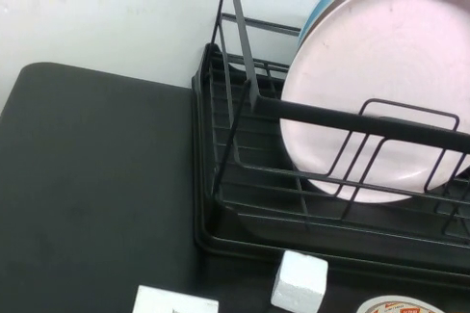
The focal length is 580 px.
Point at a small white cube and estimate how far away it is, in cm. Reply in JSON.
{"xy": [299, 291], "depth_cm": 41.4}
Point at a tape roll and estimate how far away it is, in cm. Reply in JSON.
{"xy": [414, 312], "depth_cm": 43.2}
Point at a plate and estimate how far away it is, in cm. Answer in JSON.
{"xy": [442, 57], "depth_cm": 49.1}
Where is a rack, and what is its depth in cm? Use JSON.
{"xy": [459, 231], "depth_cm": 51.7}
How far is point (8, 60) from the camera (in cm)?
65.1
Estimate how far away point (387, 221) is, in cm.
50.8
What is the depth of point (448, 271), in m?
0.476
